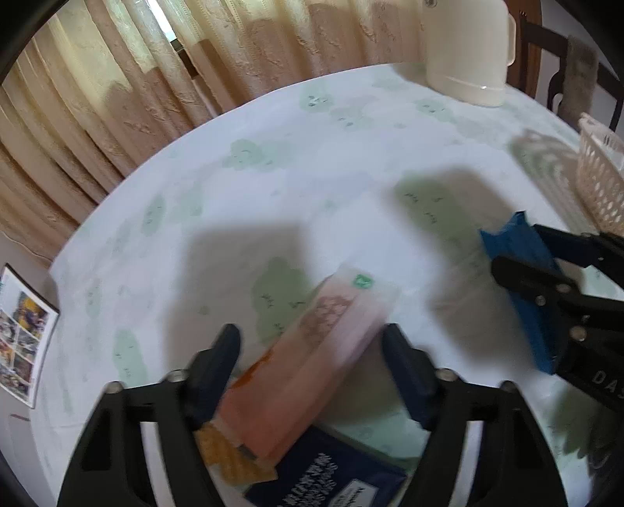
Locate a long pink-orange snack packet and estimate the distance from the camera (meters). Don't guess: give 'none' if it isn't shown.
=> (312,351), 0.108 metres
